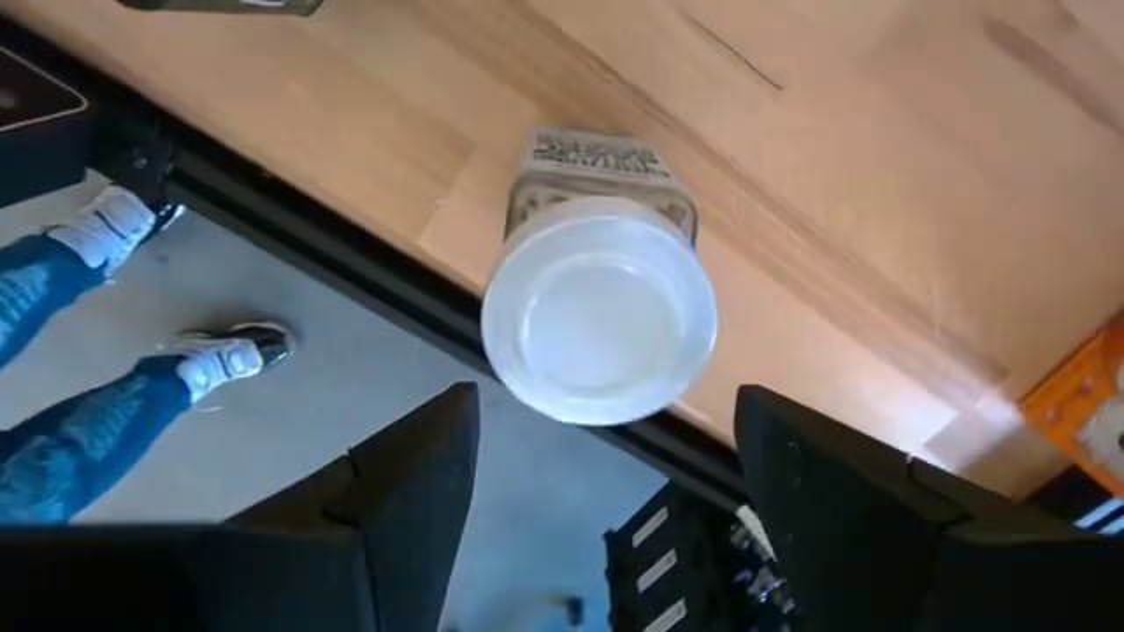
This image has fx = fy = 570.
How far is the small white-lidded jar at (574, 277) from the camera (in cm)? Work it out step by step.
Actual size ~ 4.1 cm
Opposite edges: (496, 267), (715, 297)
Size in the image = sqrt((715 - 496)**2 + (297 - 267)**2) = 221 px
Depth = focal length * actual size / size in the image = 570 * 4.1 / 221 = 10.6 cm
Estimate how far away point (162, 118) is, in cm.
19.6
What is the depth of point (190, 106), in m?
0.194
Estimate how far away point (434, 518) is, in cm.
7.9
